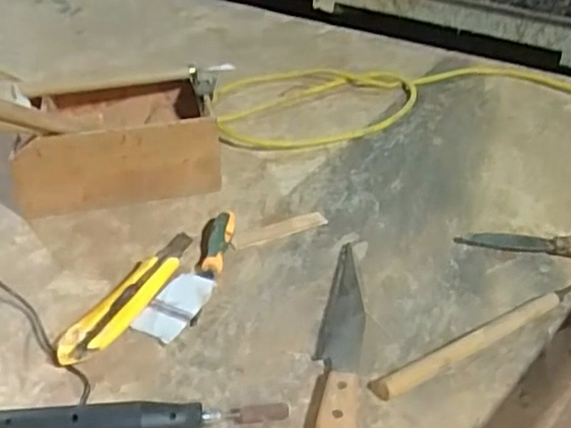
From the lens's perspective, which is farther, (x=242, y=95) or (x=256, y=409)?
(x=242, y=95)

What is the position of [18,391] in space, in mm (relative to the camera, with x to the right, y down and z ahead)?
(-197, 131, 484)

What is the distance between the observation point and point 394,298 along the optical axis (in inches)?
22.00

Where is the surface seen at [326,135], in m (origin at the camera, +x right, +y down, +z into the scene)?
(0.051, -0.097, 0.800)

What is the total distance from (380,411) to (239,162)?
37.5cm

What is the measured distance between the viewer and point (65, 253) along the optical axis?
0.613 m

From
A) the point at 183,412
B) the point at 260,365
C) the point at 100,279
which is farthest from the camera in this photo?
the point at 100,279

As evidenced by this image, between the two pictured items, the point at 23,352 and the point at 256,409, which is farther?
the point at 23,352

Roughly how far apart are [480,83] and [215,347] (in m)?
0.612

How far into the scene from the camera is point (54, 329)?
53.2cm

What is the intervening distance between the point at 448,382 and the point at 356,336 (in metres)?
0.078

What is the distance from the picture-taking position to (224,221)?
620mm

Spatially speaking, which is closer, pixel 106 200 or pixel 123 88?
pixel 106 200

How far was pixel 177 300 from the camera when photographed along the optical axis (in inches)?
21.55

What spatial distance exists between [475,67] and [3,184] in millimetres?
681

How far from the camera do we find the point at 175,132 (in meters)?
0.647

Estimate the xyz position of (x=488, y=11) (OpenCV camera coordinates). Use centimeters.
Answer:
(81.6, -81.3, 258.4)

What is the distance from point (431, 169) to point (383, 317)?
0.266 m

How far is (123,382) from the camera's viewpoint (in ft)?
1.600

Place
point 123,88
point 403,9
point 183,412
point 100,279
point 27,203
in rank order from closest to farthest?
point 183,412 < point 100,279 < point 27,203 < point 123,88 < point 403,9

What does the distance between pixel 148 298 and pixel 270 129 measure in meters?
0.349

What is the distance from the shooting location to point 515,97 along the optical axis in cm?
90.2

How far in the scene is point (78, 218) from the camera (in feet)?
2.162
